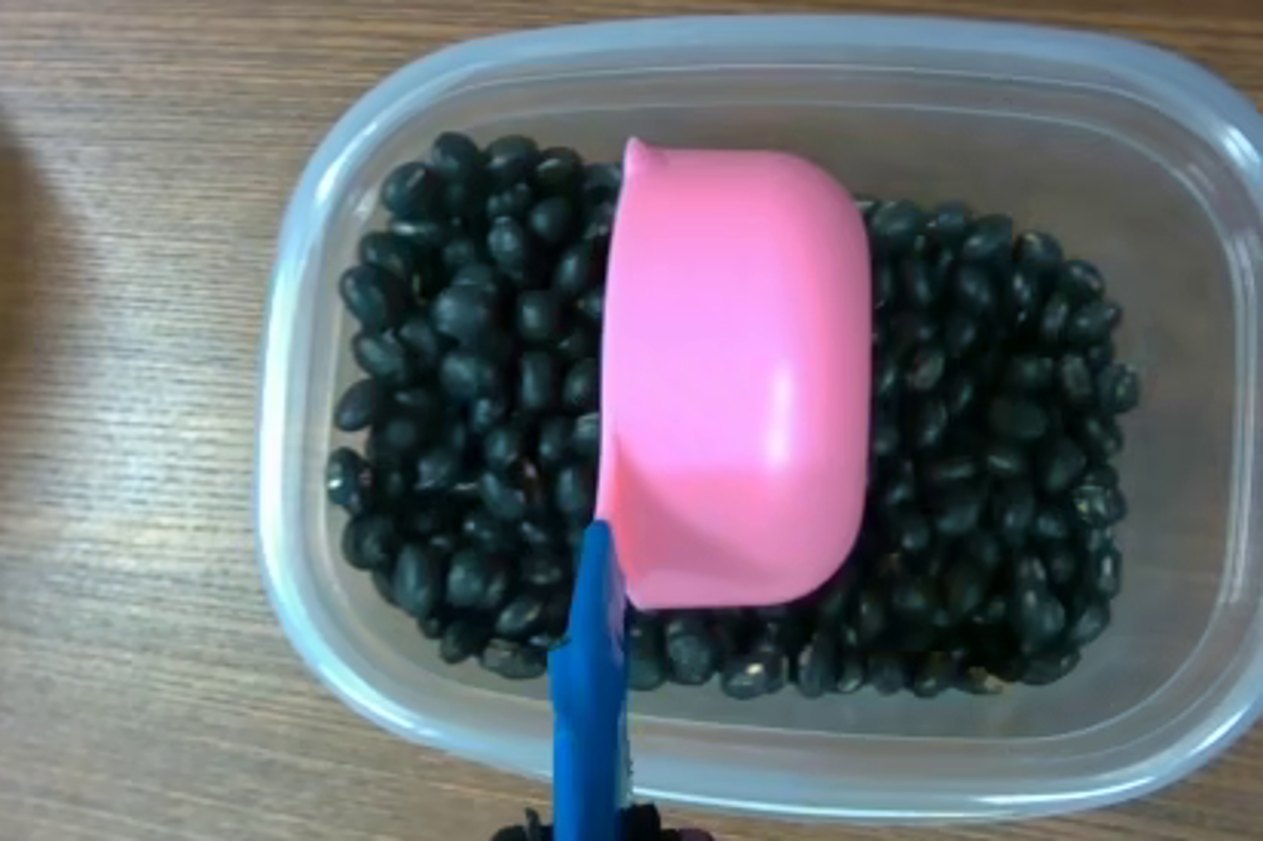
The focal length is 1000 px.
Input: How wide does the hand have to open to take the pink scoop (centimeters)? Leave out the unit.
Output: 3.7
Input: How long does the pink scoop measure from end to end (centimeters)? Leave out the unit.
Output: 6.3
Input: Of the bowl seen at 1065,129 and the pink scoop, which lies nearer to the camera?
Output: pink scoop
